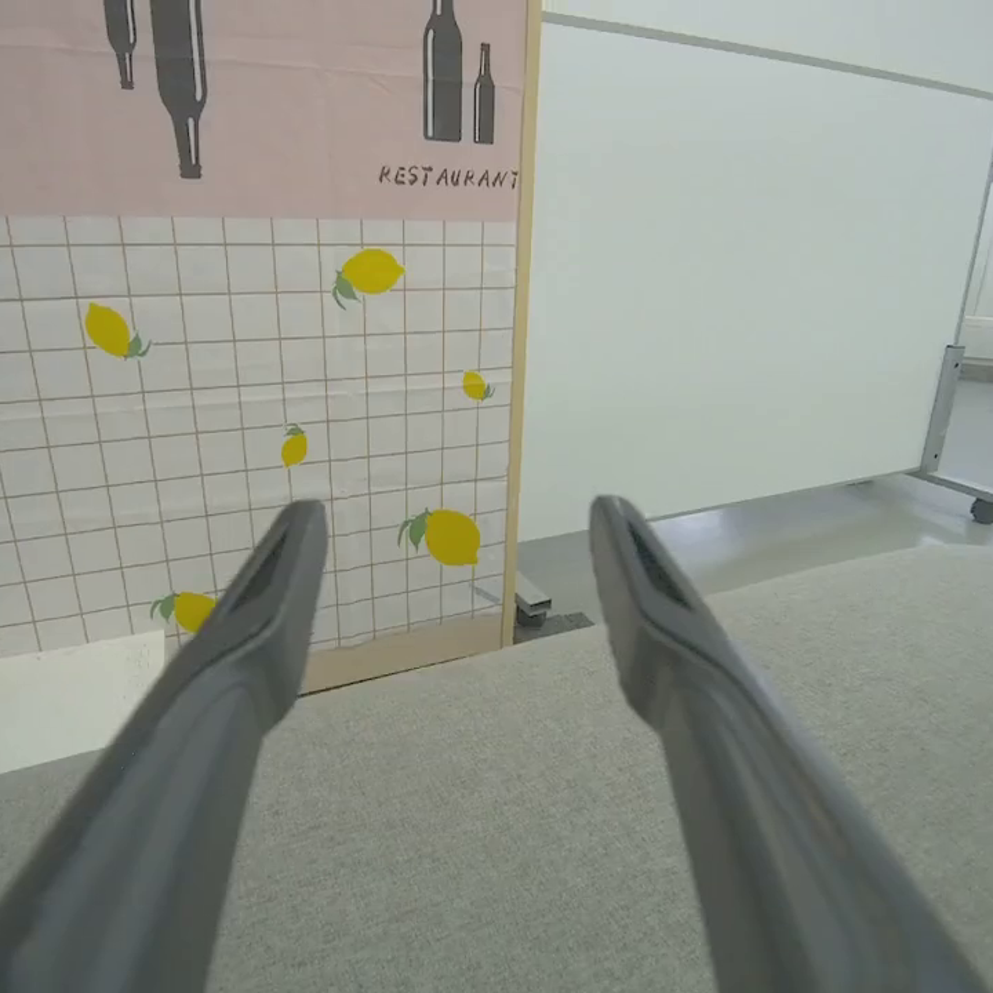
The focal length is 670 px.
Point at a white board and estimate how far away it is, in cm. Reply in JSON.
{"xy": [763, 184], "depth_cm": 115.1}
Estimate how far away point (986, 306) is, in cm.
279.5
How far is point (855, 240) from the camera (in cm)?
127.5
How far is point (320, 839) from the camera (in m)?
0.27
